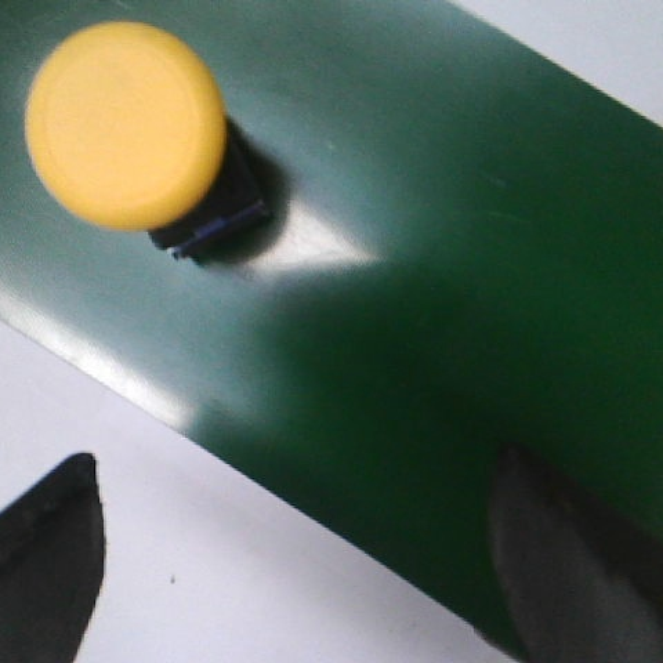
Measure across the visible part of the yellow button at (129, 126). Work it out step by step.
Real span: about 3.9 cm
Edge pixels: (25, 126), (225, 126)
Span in pixels = 225 - 25 = 200 px
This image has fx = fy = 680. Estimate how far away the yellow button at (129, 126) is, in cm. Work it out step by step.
Distance = focal length * real span / span in pixels = 680 * 3.9 / 200 = 13.3 cm
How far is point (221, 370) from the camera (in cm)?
20.4
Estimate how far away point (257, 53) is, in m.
0.199
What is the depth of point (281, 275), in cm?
20.2
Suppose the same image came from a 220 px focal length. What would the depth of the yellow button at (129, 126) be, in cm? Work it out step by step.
Distance = focal length * real span / span in pixels = 220 * 3.9 / 200 = 4.3 cm
